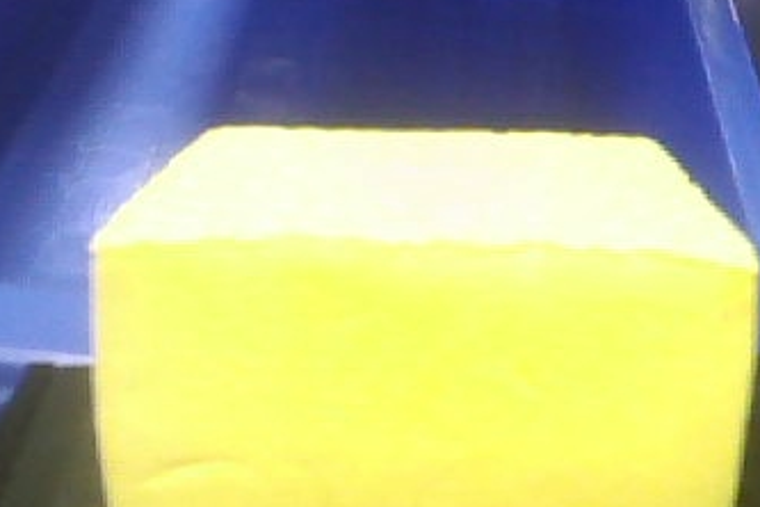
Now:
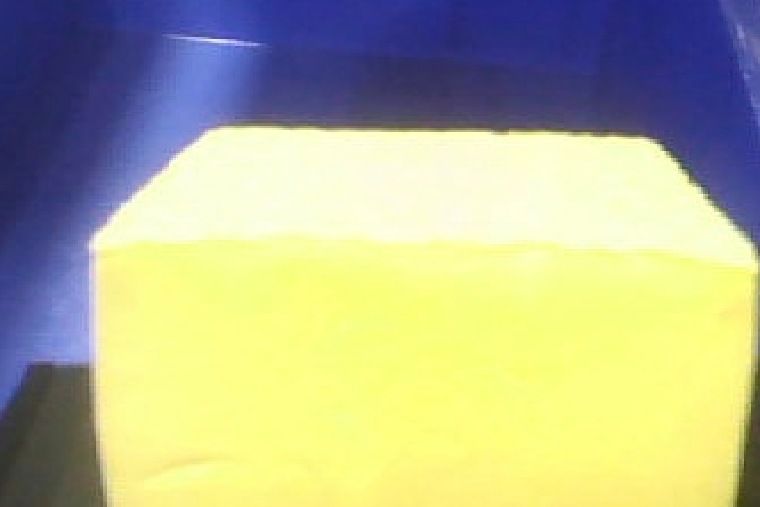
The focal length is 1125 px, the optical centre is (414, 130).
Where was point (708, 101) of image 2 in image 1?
[653, 6]
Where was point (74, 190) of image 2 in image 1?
[81, 95]
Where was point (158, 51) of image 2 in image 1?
out of view
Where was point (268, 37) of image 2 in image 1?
out of view
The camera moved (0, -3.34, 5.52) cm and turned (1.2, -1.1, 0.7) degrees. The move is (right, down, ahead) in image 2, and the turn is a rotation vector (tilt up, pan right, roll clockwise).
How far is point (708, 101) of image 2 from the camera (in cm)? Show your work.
Same point in image 1: (653, 6)
Lens distortion: small
Corrected for the turn = (653, 6) rotated by (-1.2, 1.1, -0.7) degrees = (674, 26)
Shift in y = 26 - 101 = -75 px
Pixels from centre = 26 - 130 = -104 px
Depth = (focal length × move down - pixels from centre × move ahead) / shift = (1125 × (-3.34) - (-104) × 5.52) / (-75) = (-3757.5 - (-574.08)) / (-75) = -3183.42 / (-75) = 42.4 cm
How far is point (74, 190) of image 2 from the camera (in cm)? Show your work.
Same point in image 1: (81, 95)
Lens distortion: small
Corrected for the turn = (81, 95) rotated by (-1.2, 1.1, -0.7) degrees = (104, 123)
Shift in y = 123 - 190 = -67 px
Pixels from centre = 123 - 130 = -7 px
Depth = (focal length × move down - pixels from centre × move ahead) / shift = (1125 × (-3.34) - (-7) × 5.52) / (-67) = (-3757.5 - (-38.64)) / (-67) = -3718.86 / (-67) = 55.5 cm
